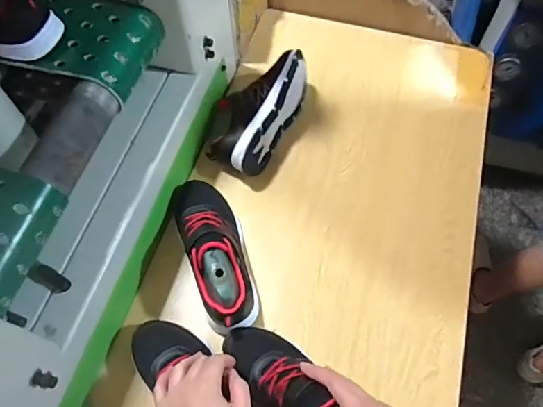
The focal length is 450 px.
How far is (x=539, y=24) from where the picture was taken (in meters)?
1.09

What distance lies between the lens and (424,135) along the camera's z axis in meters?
0.79

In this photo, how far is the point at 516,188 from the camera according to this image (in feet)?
5.14

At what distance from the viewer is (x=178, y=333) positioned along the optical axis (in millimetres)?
616

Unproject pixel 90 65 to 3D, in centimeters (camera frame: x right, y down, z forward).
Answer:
(-22.4, -17.1, 55.6)

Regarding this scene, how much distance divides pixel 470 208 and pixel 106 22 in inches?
23.76

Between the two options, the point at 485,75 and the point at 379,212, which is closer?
the point at 379,212

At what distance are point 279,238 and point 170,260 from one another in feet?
0.56

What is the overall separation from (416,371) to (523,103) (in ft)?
3.19

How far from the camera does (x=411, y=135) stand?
31.26 inches

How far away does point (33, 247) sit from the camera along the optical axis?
47.6cm

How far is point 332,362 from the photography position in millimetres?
620

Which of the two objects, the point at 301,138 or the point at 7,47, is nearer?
the point at 7,47

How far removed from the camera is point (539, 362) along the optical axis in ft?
4.15

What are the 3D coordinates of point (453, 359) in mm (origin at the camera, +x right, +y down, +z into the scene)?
(250, 215, 618)

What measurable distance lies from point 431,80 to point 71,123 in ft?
2.13

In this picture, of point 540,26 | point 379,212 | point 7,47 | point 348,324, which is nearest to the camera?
point 7,47

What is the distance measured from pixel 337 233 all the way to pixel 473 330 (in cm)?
82.6

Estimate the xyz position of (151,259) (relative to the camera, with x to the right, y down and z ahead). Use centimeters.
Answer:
(-18.2, 8.4, 67.9)

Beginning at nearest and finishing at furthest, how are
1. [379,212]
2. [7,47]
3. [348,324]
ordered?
[7,47], [348,324], [379,212]

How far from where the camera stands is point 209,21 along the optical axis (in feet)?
2.26

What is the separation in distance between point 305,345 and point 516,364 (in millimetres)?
1008

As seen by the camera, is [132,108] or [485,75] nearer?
[132,108]
